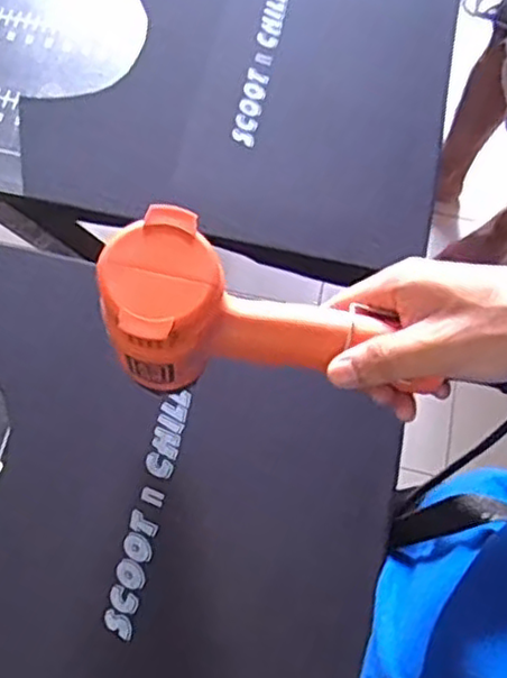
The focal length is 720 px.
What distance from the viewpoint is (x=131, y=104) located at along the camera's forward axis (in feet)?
2.358

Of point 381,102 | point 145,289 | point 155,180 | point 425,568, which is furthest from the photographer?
point 381,102

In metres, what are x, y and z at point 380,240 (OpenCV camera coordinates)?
(0.113, -0.088, 0.685)

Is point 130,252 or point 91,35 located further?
point 91,35

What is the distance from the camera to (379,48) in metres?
0.768

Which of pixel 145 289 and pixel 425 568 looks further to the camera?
pixel 425 568

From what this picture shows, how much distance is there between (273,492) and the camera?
0.580 m

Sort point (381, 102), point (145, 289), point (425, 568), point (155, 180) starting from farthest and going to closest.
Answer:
point (381, 102)
point (155, 180)
point (425, 568)
point (145, 289)

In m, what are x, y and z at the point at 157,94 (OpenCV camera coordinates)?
(-0.099, -0.245, 0.733)

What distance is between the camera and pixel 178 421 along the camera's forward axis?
0.582 meters

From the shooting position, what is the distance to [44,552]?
54.0cm

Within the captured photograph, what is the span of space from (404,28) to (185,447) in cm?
49.2

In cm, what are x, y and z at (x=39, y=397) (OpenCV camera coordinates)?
(-17.7, 4.9, 57.7)

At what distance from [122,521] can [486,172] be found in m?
1.415

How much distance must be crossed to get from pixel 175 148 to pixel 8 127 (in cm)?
16.5

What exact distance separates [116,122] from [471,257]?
4.109 ft

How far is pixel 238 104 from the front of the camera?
738mm

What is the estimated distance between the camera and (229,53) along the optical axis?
0.763 metres

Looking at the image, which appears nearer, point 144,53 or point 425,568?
point 425,568

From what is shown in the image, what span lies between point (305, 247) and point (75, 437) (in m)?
0.272

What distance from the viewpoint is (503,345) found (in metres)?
0.357

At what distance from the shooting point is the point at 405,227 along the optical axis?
0.686 meters

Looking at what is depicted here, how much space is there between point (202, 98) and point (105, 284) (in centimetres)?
44.6
